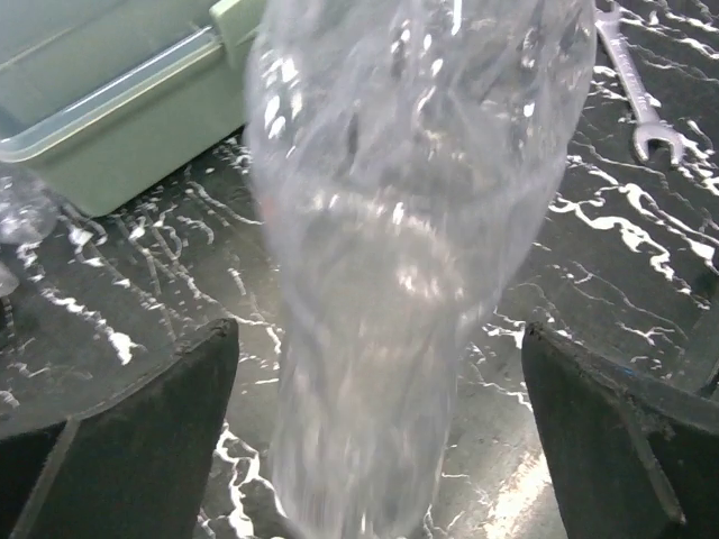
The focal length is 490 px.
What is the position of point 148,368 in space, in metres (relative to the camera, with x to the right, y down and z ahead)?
(-0.044, 0.021, 0.105)

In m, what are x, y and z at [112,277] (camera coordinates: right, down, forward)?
(-0.201, 0.007, 0.407)

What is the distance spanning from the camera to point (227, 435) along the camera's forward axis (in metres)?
0.353

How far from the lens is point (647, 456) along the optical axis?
0.076 metres

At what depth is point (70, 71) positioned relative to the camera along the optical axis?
0.322m

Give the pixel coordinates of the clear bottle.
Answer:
[401, 258]

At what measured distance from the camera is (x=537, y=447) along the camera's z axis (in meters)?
0.343

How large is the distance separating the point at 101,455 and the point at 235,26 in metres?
0.343

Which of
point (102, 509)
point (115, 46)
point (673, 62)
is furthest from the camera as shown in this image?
point (673, 62)

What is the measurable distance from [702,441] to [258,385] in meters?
0.335

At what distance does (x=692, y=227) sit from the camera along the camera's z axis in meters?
0.414

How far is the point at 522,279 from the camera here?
398 millimetres

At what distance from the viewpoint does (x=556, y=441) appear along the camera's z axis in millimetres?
116

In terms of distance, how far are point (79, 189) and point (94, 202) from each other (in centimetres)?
2.1

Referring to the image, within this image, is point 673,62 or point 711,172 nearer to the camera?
point 711,172

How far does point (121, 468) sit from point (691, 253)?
0.461m

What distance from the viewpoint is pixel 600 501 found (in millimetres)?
93

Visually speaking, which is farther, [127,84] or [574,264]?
[574,264]
